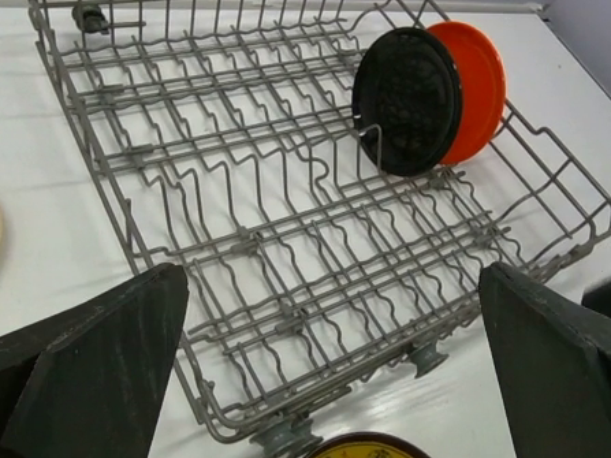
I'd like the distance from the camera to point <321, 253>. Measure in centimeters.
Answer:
48.8 centimeters
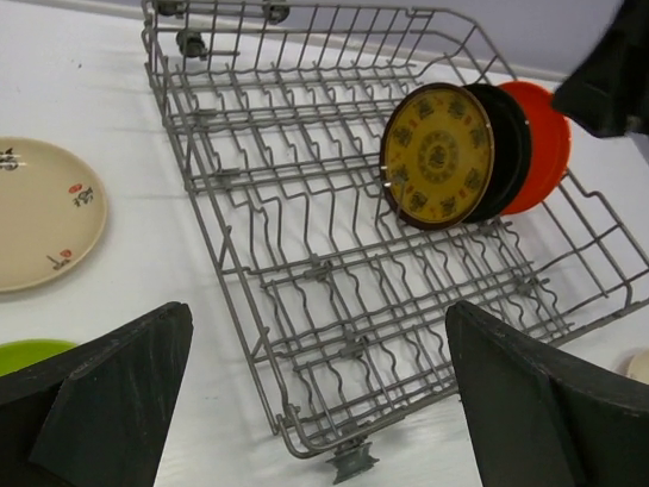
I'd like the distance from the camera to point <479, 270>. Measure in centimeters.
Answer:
51.4 centimeters
